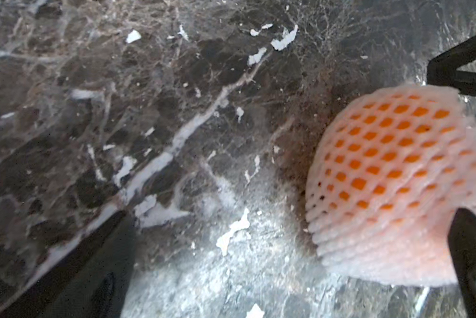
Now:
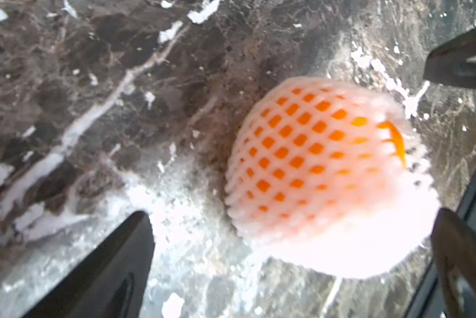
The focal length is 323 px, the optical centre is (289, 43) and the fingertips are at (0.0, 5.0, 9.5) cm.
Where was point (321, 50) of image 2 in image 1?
[387, 81]
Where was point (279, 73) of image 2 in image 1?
[348, 99]
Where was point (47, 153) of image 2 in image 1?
[161, 151]
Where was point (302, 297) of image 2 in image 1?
out of view
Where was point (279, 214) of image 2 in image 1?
[365, 220]
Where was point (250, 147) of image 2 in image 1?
[330, 159]
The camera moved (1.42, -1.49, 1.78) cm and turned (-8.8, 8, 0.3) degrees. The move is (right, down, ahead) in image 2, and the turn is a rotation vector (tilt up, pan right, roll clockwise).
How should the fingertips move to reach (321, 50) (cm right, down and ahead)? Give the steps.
In image 1: (387, 81)
Lens distortion: small, but non-square pixels can throw off triangulation
Estimated depth: about 21.1 cm
Right of the camera = (x - centre x) * depth / focal length = (321 - 289) * 21.1 / 323 = 2.1 cm
Down from the camera = (y - centre y) * depth / focal length = (50 - 43) * 21.1 / 323 = 0.5 cm
Offset = (right, down, depth) - fingertips = (2.1, 0.5, 21.1) - (0.0, 5.0, 9.5) = (2.1, -4.5, 11.6) cm
Is that point where the fingertips would close? no
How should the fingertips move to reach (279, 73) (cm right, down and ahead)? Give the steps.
In image 1: (348, 99)
Lens distortion: small, but non-square pixels can throw off triangulation
Estimated depth: about 18.9 cm
Right of the camera: about -0.5 cm
Down from the camera: about 1.6 cm
Offset = (right, down, depth) - fingertips = (-0.5, 1.6, 18.9) - (0.0, 5.0, 9.5) = (-0.5, -3.4, 9.4) cm
Is that point where the fingertips would close? no
